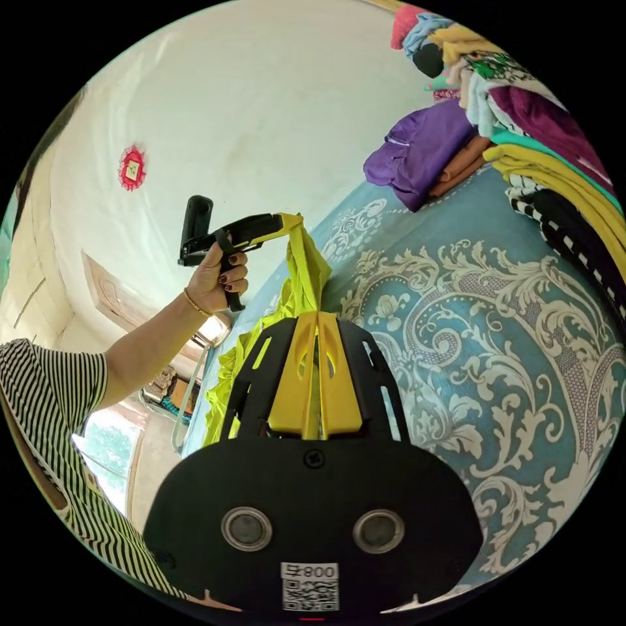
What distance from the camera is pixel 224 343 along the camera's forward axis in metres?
1.53

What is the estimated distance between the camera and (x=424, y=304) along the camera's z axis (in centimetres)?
23.3

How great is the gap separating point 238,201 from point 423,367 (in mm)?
1183

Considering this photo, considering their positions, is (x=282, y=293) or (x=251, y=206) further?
(x=251, y=206)

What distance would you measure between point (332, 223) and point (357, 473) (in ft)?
2.96

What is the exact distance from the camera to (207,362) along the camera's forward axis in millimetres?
1650

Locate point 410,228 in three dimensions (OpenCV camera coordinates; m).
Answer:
(0.209, -0.192, 0.336)

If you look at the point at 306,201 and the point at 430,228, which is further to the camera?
the point at 306,201

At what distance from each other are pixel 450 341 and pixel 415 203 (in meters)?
0.33

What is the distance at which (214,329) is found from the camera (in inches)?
62.79

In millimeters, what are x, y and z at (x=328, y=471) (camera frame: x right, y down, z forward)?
(4, 44, 41)

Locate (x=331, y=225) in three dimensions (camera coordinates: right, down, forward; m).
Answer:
(0.082, -0.428, 0.786)

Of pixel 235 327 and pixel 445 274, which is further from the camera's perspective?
pixel 235 327

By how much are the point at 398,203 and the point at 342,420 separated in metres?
0.56

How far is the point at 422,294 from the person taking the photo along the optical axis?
9.56 inches

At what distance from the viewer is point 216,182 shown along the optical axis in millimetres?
811

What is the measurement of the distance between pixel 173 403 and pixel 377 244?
3.87 metres

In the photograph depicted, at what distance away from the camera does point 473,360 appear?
147 millimetres

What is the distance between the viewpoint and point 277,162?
0.75m

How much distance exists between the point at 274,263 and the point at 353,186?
2.274ft

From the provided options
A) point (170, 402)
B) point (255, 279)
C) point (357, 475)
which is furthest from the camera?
point (170, 402)

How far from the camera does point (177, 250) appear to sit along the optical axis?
112.8cm

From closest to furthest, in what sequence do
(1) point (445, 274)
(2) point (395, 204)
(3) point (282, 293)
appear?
1. (1) point (445, 274)
2. (2) point (395, 204)
3. (3) point (282, 293)
